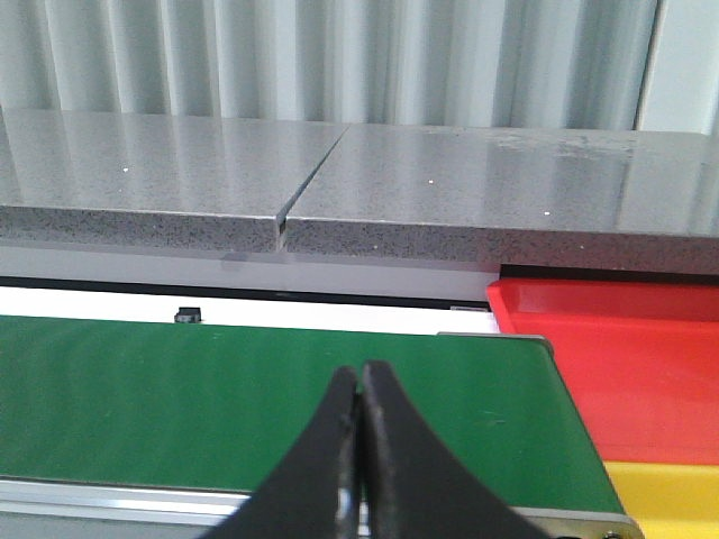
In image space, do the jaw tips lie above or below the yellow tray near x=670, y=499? above
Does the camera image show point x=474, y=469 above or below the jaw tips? below
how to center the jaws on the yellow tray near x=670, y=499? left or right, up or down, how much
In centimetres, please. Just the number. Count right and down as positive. [17.9, 17.6]
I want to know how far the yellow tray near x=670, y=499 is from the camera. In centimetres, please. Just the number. 32.5
